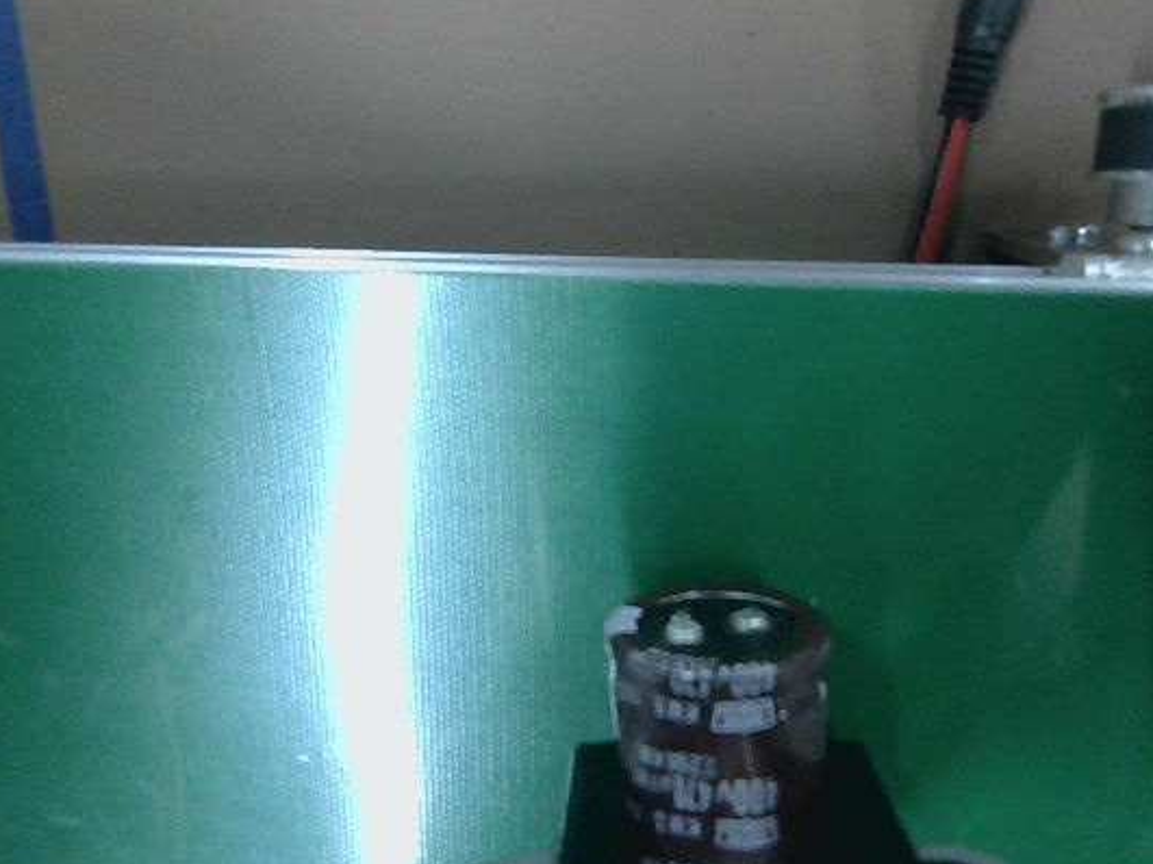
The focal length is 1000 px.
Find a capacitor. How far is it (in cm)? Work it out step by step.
Location: (717, 671)
Endpoints: (624, 770), (821, 770)
Apparent size = 821 − 624 = 197 px
Actual size ≈ 2.7 cm
Depth = focal length × actual size ÷ apparent size = 1000 × 2.7 ÷ 197 = 13.7 cm
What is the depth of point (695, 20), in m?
0.199
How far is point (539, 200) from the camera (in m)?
0.210
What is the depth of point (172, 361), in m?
0.155
